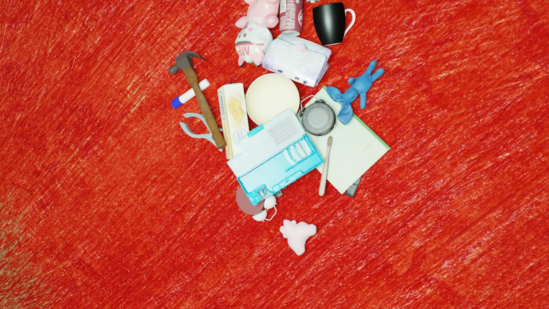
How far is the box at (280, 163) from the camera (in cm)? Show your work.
Endpoints: (236, 178), (307, 135)
Physical size ≈ 22.6 cm
Size in pixels = √((307 - 236)² + (178 - 135)²) = 83 px
Focal length ≈ 390 px
Depth = focal length · physical size / size in pixels = 390 · 22.6 / 83 = 106.2 cm
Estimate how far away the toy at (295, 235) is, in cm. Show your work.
Endpoints: (315, 225), (296, 254)
Physical size ≈ 9.8 cm
Size in pixels = √((315 - 296)² + (254 - 225)²) = 35 px
Depth = focal length · physical size / size in pixels = 390 · 9.8 / 35 = 109.2 cm
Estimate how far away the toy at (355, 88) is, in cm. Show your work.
Endpoints: (333, 99), (384, 70)
Physical size ≈ 15.8 cm
Size in pixels = √((384 - 333)² + (99 - 70)²) = 59 px
Depth = focal length · physical size / size in pixels = 390 · 15.8 / 59 = 104.4 cm
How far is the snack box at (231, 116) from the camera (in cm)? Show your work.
Endpoints: (229, 84), (239, 153)
Physical size ≈ 19.9 cm
Size in pixels = √((239 - 229)² + (153 - 84)²) = 70 px
Depth = focal length · physical size / size in pixels = 390 · 19.9 / 70 = 110.9 cm
